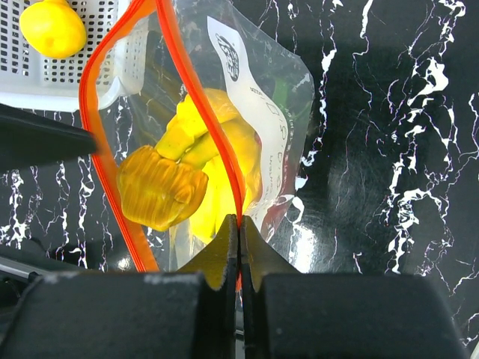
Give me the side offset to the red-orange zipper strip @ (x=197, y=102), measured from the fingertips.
It comes to 0.017 meters left.
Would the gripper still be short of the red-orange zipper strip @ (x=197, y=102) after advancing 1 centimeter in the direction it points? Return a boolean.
true
